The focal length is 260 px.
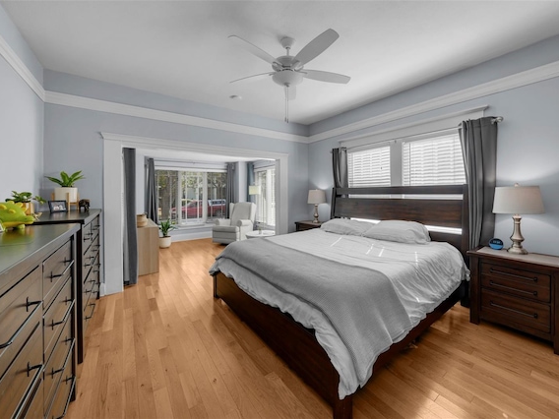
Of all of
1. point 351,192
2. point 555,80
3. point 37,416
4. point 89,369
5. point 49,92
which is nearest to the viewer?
point 37,416

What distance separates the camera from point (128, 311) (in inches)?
116

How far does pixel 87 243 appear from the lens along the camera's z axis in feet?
7.51

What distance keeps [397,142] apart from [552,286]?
2339 mm

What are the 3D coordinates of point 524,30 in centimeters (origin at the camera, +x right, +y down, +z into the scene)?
(220, -161, 227)

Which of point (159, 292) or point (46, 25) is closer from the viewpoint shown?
point (46, 25)

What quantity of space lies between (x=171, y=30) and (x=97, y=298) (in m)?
3.13

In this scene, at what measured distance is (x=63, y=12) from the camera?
2.16m

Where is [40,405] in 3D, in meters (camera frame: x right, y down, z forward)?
(-0.95, 0.78, 1.08)

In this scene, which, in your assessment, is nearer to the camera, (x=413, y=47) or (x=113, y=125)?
(x=413, y=47)

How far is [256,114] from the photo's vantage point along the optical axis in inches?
181

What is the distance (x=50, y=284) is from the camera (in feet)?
3.97

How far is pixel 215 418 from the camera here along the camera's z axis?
1.54m

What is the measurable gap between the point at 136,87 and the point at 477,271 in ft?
15.0

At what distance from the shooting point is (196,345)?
2.26 m

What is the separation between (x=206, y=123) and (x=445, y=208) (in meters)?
3.55

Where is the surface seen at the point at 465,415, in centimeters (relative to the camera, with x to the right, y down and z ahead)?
(110, 122, 151)

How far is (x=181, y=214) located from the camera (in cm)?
750

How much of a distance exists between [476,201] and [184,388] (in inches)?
126

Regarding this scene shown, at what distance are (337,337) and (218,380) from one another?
0.95 metres

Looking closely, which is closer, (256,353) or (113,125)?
(256,353)

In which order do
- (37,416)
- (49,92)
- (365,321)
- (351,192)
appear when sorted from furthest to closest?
(351,192) → (49,92) → (365,321) → (37,416)

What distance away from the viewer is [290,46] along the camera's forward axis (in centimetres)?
248
